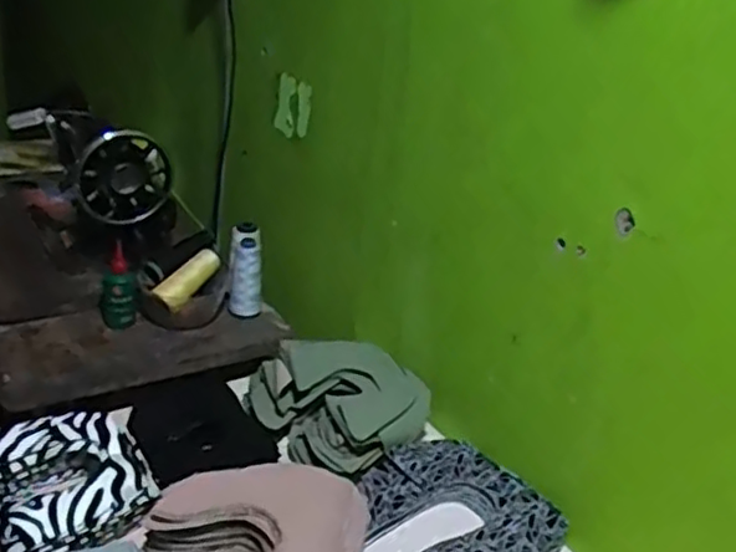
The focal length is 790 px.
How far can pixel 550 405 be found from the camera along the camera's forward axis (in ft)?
2.539

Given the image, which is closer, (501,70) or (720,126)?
(720,126)

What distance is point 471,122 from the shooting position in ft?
2.647

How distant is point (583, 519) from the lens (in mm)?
763

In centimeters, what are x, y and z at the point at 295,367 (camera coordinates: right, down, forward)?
(-8.1, 10.1, 87.4)

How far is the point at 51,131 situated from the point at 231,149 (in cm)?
31.1

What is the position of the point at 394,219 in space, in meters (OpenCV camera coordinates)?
(0.032, -0.067, 0.931)

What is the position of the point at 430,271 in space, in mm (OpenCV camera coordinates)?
(71, -5, 884)

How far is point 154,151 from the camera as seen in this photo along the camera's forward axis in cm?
109.6

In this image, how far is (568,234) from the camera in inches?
28.30

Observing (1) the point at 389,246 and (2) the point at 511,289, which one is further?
(1) the point at 389,246

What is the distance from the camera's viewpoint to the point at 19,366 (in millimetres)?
960

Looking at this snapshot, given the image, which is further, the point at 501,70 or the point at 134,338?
the point at 134,338

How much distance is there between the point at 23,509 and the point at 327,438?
0.949 ft

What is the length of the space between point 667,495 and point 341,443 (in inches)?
12.28

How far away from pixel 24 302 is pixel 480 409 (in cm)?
64.4

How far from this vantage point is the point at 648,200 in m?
0.653

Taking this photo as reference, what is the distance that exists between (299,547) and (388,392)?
23.2 cm

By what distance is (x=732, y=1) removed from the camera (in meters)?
0.563

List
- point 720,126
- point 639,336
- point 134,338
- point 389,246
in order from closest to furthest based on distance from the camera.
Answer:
point 720,126
point 639,336
point 389,246
point 134,338

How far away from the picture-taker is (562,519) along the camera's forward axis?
769 millimetres

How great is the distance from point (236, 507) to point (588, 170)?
436 millimetres

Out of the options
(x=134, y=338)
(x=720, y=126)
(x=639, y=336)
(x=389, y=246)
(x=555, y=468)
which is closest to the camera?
(x=720, y=126)
